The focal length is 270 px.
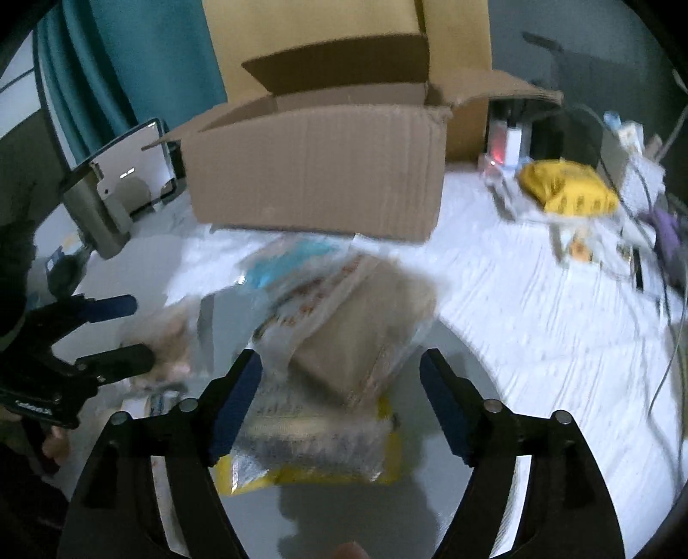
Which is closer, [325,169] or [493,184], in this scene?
[325,169]

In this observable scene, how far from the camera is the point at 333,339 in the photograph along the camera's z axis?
151mm

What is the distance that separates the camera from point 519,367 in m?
0.146

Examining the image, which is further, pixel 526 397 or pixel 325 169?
pixel 325 169

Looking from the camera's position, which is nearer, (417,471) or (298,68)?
(417,471)

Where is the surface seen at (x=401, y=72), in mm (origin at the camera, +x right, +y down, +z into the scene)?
(89, -306, 289)

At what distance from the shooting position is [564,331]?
0.500 ft

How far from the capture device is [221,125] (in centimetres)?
28.1

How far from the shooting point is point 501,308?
0.596 feet

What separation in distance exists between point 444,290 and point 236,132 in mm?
233

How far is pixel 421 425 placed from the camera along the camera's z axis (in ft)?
0.441

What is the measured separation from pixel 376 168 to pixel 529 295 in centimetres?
16.7

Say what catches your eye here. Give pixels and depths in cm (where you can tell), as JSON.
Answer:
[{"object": "yellow bag", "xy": [568, 189]}, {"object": "yellow-edged packet", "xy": [310, 469], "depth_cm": 11.7}, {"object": "brown block", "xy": [357, 344], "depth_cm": 14.9}]

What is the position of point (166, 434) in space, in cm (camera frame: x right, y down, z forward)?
(-5.3, 4.7, 5.8)

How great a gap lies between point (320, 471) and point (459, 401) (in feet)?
0.294

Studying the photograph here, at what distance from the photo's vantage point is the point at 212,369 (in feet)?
0.585

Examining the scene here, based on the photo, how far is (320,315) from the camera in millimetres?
165

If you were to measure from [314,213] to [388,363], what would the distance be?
154mm
